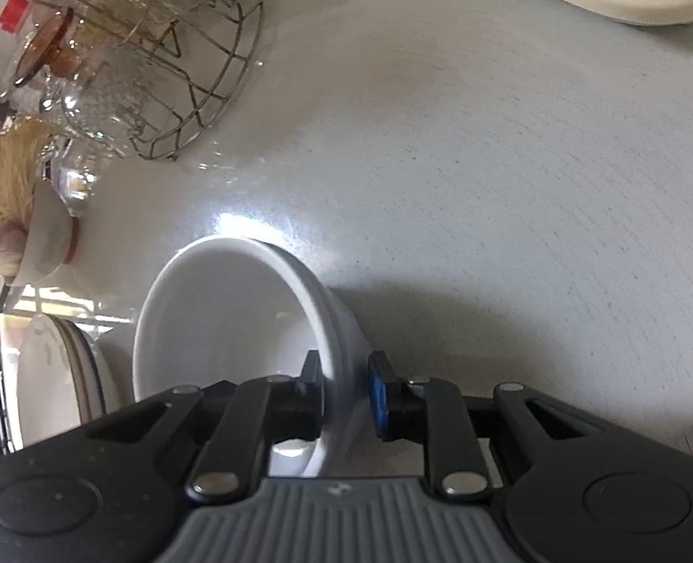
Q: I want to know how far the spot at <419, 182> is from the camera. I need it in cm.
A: 18.7 cm.
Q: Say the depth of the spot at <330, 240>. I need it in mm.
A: 208 mm.
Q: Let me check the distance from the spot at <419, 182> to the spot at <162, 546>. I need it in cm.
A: 17.4 cm.
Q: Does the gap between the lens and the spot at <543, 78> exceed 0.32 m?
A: No.
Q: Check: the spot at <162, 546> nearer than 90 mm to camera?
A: Yes.
